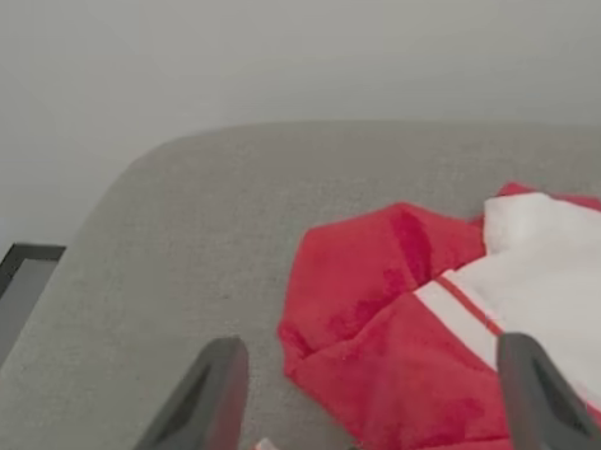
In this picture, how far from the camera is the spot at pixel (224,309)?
It's 30.5cm away.
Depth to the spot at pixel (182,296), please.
Roughly 31.7cm from the viewpoint.
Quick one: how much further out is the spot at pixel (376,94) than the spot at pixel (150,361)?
About 22.2cm.
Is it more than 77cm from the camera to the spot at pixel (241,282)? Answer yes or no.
No
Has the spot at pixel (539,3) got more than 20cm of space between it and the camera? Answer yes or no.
Yes
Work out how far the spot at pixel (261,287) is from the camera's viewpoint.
I'd estimate 30.9cm.
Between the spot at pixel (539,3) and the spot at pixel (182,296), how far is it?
I get 30.5cm.
